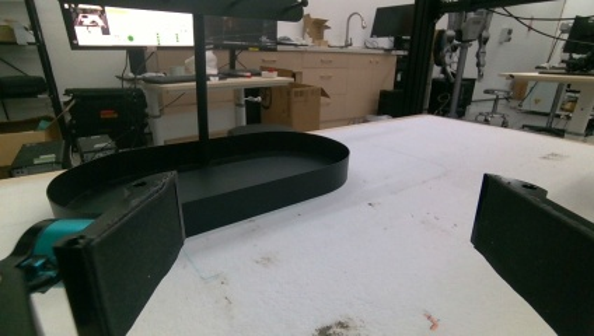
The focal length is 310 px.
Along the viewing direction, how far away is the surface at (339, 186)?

32.8 cm

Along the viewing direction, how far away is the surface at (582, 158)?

44.5 cm

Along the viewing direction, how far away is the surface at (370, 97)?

334.6 cm

